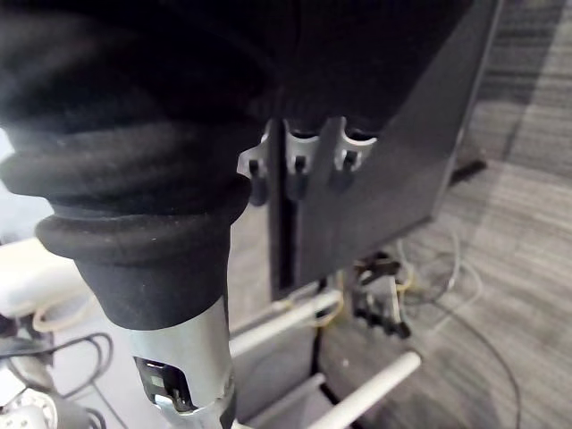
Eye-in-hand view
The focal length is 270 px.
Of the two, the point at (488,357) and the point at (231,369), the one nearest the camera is the point at (231,369).
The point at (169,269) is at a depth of 0.061 metres.
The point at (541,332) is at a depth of 0.651 metres.
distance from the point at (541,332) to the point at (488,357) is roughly 0.190 metres
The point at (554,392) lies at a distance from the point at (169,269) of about 1.037 metres.
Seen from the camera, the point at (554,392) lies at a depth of 0.664 metres.
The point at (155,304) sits 0.065 metres from the camera.
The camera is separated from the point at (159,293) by 0.064 metres.
